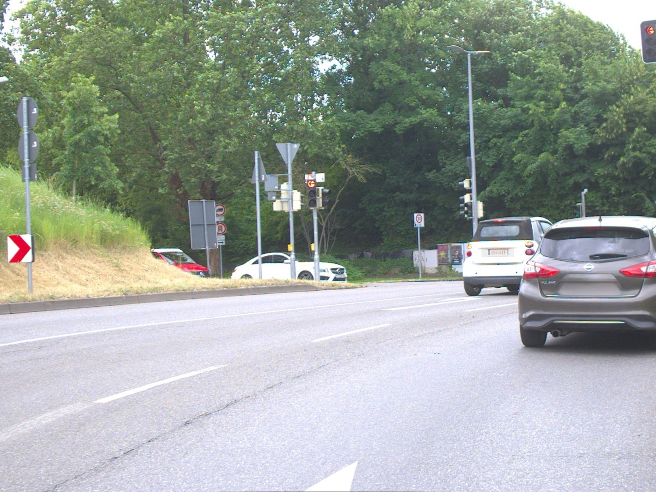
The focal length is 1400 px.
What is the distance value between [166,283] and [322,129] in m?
29.8

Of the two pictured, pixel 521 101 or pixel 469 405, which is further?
pixel 521 101

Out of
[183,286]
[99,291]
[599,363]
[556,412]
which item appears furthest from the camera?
[183,286]

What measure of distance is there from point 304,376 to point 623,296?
370 cm

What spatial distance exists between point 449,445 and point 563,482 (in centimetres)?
137

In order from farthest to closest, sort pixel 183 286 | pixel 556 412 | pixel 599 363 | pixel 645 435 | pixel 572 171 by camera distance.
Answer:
pixel 572 171
pixel 183 286
pixel 599 363
pixel 556 412
pixel 645 435

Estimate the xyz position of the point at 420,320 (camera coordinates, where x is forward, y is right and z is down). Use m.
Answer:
(21.32, 1.40, 1.11)

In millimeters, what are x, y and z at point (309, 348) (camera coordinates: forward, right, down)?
(16608, -216, 1202)

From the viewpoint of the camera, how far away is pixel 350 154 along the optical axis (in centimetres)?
6332

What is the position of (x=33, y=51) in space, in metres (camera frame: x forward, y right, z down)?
(64.66, -13.56, -8.90)

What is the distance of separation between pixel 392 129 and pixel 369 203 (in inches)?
375

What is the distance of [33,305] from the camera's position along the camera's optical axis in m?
23.3

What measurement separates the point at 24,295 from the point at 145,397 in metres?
13.0

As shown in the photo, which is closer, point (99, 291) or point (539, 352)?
point (539, 352)

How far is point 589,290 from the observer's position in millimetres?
15150

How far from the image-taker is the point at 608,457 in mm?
9314

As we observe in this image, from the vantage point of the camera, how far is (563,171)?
5986 centimetres

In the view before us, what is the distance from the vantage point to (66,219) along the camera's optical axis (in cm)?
3234

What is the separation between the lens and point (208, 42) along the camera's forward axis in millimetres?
62189

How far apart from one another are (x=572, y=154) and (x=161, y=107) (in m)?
19.5

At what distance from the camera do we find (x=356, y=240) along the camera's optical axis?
75.1 metres

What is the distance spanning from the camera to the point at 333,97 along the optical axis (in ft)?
217
